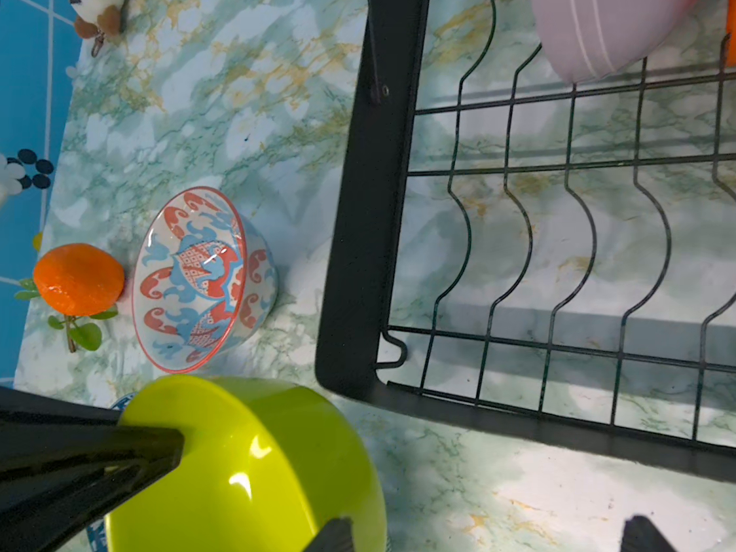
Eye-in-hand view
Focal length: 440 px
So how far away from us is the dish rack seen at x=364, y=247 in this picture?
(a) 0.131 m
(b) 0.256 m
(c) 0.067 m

(b) 0.256 m

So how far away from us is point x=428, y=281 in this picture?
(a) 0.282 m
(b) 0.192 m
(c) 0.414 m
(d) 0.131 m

(a) 0.282 m

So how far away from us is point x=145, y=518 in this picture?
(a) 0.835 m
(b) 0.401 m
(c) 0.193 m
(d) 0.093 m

(c) 0.193 m

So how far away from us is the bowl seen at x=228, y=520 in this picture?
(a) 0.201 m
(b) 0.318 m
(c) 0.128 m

(a) 0.201 m

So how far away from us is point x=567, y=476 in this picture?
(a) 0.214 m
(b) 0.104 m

(a) 0.214 m

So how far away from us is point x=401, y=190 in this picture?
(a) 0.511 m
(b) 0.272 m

(b) 0.272 m

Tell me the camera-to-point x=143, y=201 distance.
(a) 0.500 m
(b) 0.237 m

(a) 0.500 m

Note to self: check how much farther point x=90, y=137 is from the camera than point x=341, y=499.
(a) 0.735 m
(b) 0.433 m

(b) 0.433 m

